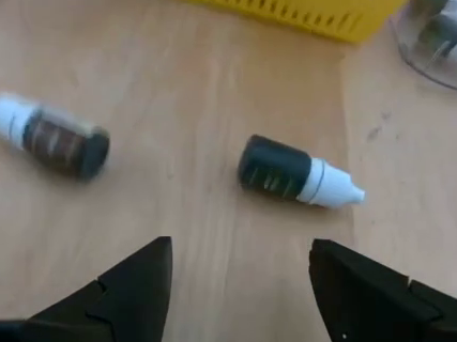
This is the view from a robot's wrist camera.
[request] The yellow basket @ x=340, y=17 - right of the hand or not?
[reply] yes
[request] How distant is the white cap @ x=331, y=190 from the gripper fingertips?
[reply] It measures 4.6 centimetres.
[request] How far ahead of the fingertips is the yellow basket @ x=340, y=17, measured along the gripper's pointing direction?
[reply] Around 12.8 centimetres forward.
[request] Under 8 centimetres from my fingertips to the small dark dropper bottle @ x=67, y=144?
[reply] yes
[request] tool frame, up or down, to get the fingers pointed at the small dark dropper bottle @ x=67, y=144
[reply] It's up in the gripper's frame.
